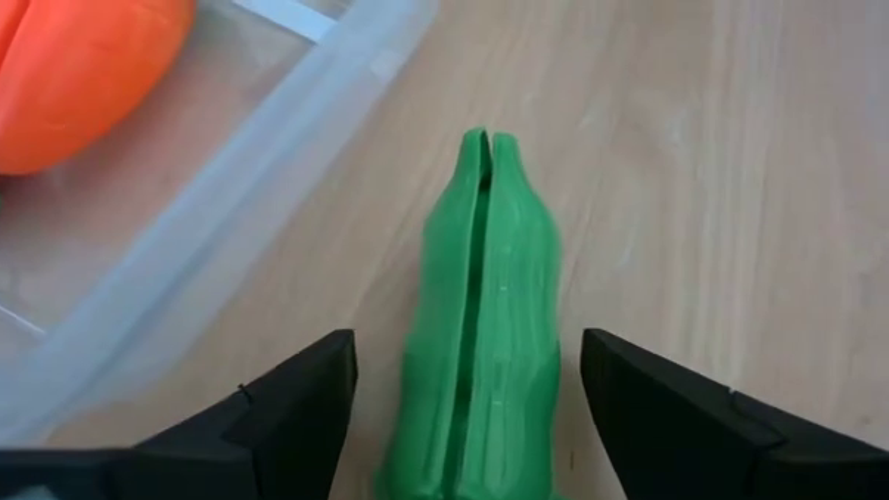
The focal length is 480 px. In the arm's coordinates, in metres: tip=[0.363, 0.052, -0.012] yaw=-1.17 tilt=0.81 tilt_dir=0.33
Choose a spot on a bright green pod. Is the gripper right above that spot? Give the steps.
Bright green pod: at (484, 339)
Going straight down, the gripper lands at: (466, 347)
Offset right in the image ≈ -0.003 m
Offset up in the image ≈ -0.007 m
Image right, in the arm's axes = (cos(yaw), sin(yaw)) = (cos(-1.17), sin(-1.17)) = (0.390, -0.921)
Image up, in the arm's axes = (-sin(yaw), cos(yaw)) = (0.921, 0.390)
Move = offset right * image right + offset up * image up = -0.003 * (0.390, -0.921) + (-0.007) * (0.921, 0.390) = (-0.008, 0.000) m
New position = tip + move = (0.363, 0.052) + (-0.008, 0.000) = (0.355, 0.052) m
Distance to move = sqrt((-0.008)^2 + 0.000^2) = 0.008 m
Lined up (within 0.02 m)? 0.008 < 0.02, so yes
